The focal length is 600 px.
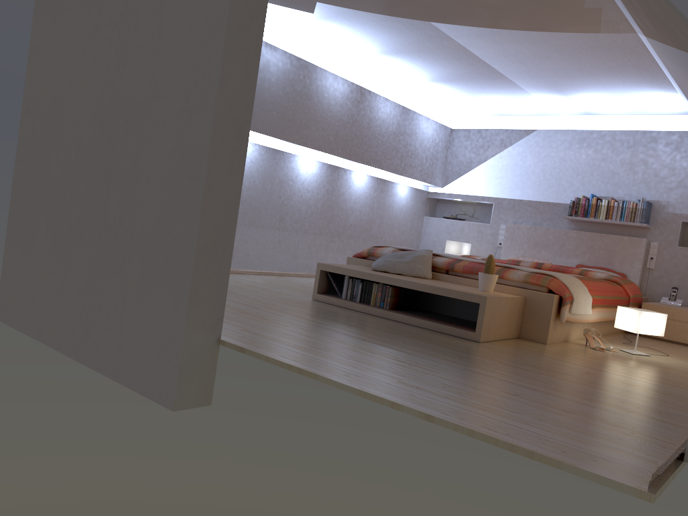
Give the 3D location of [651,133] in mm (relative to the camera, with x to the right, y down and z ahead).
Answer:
(3447, -1398, 6682)

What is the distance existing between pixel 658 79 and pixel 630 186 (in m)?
1.61

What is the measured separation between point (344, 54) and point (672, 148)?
147 inches

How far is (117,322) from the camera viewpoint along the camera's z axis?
9.89 ft

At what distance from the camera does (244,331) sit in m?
3.10

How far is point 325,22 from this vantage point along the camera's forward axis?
527 cm

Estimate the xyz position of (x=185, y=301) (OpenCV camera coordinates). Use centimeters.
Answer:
(-71, 19, 268)

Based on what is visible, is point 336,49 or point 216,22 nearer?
point 216,22

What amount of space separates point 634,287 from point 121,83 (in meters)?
4.97

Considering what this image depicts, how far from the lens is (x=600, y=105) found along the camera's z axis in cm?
663

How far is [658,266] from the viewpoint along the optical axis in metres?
6.57

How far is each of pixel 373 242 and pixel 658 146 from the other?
3429 mm

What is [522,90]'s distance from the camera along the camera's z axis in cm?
648

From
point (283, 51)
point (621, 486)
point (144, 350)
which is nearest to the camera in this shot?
point (621, 486)

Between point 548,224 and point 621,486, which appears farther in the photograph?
point 548,224

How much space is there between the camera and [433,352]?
3.30 m

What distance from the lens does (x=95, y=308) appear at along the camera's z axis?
3161mm

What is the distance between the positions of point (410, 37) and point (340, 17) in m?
0.68

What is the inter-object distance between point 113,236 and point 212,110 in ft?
3.06

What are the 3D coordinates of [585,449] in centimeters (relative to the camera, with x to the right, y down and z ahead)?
(79, 63, 195)

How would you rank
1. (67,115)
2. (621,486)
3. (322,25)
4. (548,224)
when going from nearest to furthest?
(621,486)
(67,115)
(322,25)
(548,224)

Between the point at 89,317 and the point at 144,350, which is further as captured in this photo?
the point at 89,317

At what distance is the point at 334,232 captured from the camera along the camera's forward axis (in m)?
7.01
